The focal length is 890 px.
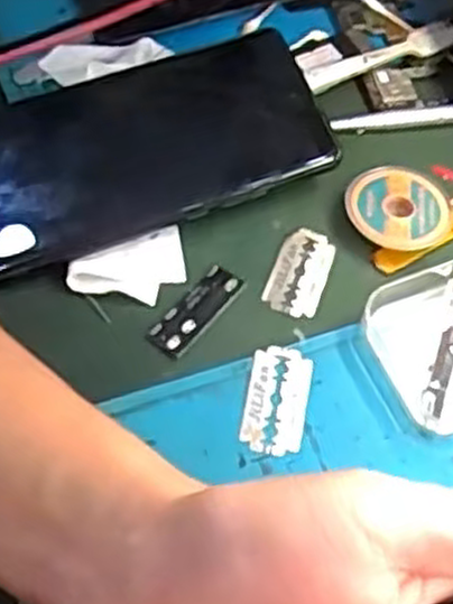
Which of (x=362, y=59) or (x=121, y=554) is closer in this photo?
(x=121, y=554)

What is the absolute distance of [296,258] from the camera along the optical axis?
1.214 feet

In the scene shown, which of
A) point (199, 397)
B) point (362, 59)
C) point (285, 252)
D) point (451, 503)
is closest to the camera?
point (451, 503)

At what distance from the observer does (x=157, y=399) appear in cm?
33.3

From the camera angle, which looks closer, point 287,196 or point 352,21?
point 287,196

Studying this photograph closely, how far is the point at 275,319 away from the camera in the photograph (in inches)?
13.96

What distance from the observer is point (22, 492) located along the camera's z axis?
0.819ft

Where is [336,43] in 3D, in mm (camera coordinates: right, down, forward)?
(54, -126, 424)

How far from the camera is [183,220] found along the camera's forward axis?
1.210 feet

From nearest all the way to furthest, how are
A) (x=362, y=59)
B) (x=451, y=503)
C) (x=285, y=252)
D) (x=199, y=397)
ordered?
1. (x=451, y=503)
2. (x=199, y=397)
3. (x=285, y=252)
4. (x=362, y=59)

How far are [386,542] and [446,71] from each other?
287 millimetres

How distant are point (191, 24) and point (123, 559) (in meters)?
0.271

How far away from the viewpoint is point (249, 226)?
1.217 feet

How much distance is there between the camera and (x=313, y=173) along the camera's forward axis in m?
0.376

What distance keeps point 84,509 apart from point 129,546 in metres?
0.016

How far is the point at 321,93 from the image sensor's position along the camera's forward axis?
41.3 cm

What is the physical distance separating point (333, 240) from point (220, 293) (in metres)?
0.057

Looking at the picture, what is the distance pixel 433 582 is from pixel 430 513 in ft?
0.073

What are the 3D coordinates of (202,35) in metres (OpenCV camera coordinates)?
(-0.012, -0.128, 0.419)

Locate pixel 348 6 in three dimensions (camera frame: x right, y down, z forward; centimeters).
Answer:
(6.2, -15.1, 44.2)

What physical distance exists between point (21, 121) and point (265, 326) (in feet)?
0.460

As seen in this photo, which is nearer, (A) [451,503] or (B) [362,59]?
(A) [451,503]

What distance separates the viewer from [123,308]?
1.155 feet
